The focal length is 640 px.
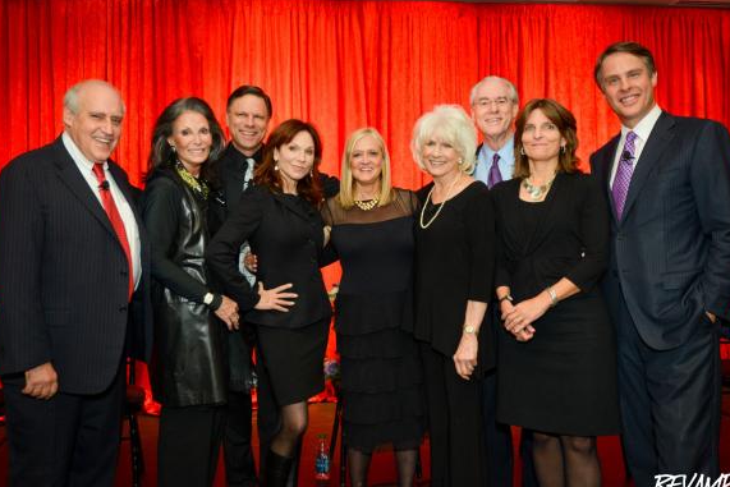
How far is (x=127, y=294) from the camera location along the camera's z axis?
2403 mm

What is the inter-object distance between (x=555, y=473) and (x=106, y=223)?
6.59ft

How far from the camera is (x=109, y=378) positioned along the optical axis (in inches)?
92.4

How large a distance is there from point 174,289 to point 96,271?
35 centimetres

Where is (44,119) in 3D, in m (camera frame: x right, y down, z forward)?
(-2.97, -1.15, 5.93)

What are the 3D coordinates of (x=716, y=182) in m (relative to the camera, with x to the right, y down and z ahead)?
(1.37, -0.24, 2.48)

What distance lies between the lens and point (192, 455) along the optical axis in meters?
2.71

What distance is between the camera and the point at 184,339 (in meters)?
2.63

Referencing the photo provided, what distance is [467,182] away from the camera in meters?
2.73

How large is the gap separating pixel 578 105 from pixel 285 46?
3101mm

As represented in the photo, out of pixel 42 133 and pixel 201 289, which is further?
pixel 42 133

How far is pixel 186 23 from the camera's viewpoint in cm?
611

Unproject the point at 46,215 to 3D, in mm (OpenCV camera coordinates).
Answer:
(-1124, -99, 2259)

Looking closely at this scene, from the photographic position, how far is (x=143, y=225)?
2.61m

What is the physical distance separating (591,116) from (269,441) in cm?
514

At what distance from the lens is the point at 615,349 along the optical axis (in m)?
2.50

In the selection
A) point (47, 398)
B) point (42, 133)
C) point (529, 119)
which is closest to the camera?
point (47, 398)

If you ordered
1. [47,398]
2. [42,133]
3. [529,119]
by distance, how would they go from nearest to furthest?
[47,398] → [529,119] → [42,133]

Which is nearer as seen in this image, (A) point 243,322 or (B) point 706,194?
(B) point 706,194

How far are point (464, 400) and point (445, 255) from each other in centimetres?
60

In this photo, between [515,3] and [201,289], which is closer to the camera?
[201,289]

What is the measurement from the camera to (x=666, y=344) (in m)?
2.52

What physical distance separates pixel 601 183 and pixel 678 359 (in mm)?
773
